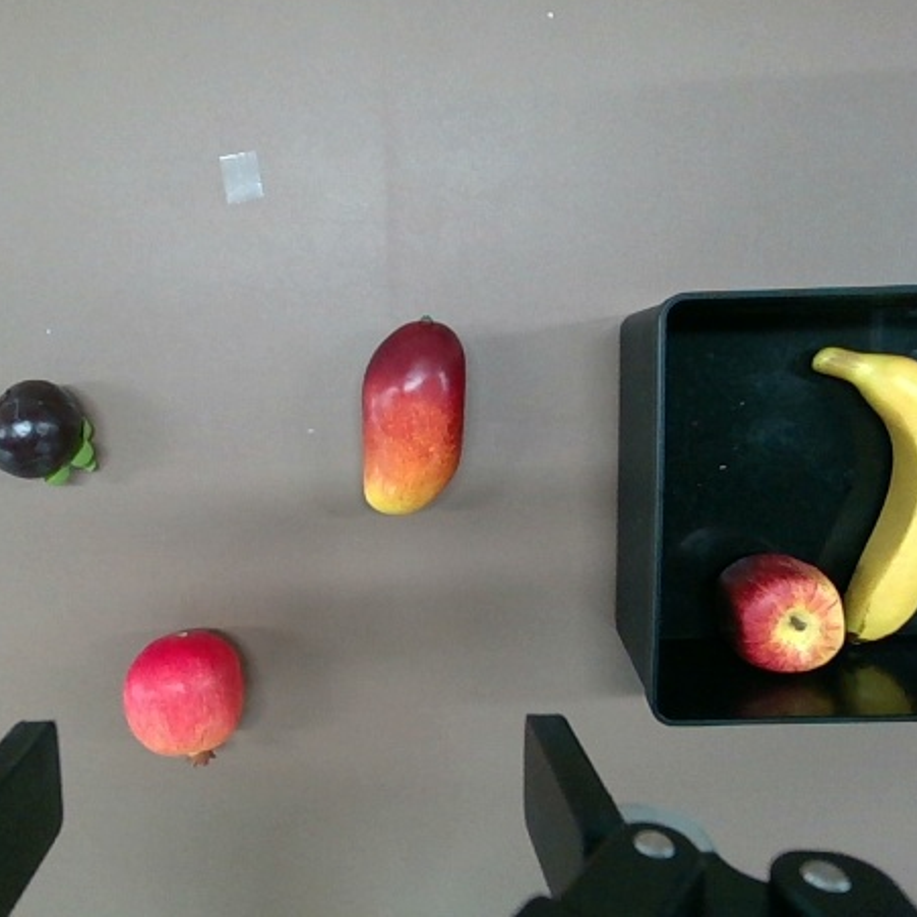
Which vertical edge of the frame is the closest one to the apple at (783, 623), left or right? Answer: right
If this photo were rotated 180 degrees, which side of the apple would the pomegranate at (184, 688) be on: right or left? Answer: right
